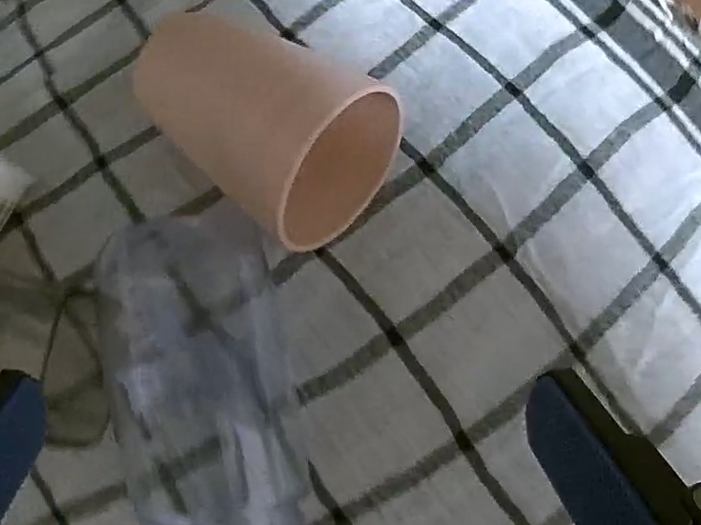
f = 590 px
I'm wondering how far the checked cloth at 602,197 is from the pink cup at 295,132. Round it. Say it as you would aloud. fifteen centimetres
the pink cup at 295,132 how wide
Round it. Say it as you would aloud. six centimetres
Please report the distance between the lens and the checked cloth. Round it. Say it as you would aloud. twenty-four centimetres
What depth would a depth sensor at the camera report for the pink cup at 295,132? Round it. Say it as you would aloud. twenty centimetres
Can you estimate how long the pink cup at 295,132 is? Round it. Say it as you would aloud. twelve centimetres
